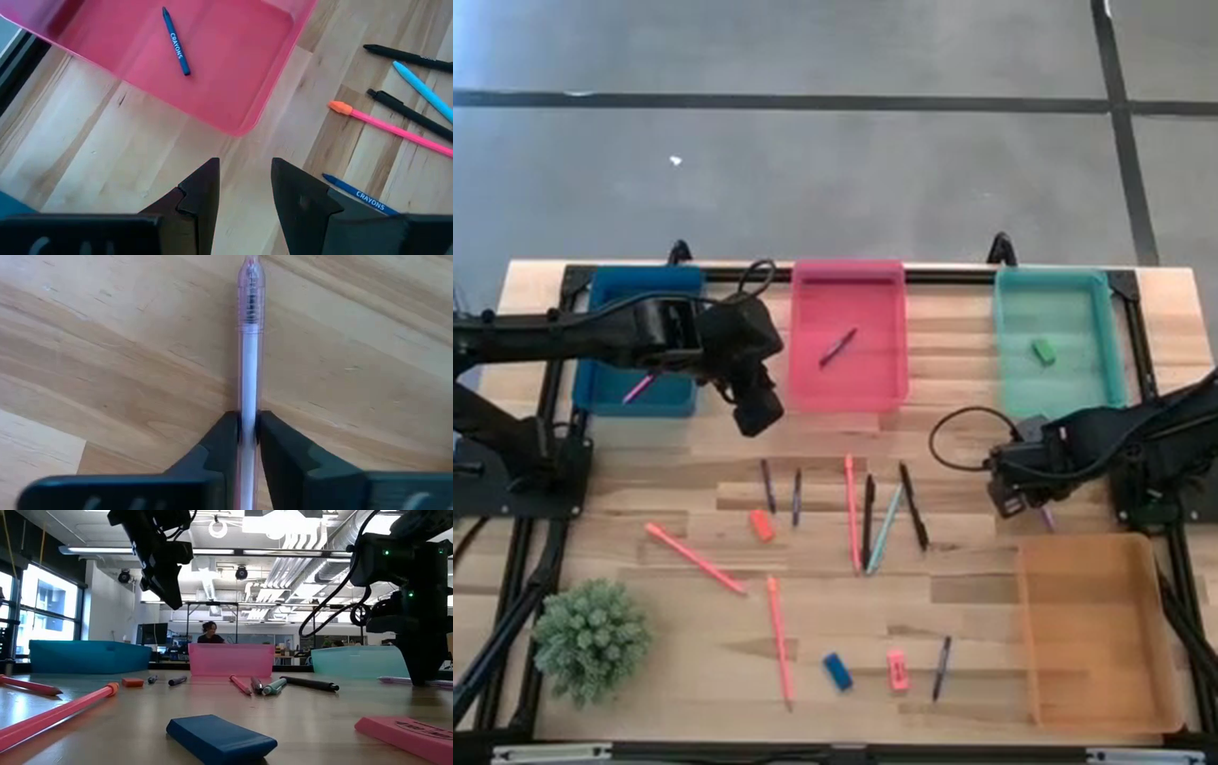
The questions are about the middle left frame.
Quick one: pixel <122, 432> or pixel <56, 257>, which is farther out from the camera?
pixel <122, 432>
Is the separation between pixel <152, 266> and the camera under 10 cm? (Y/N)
Y
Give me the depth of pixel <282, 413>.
~10.2 cm
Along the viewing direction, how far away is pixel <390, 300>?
~9.0 cm
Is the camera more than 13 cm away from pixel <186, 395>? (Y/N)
N
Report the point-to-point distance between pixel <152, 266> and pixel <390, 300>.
~8.6 cm
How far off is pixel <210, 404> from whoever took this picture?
~10.0 cm
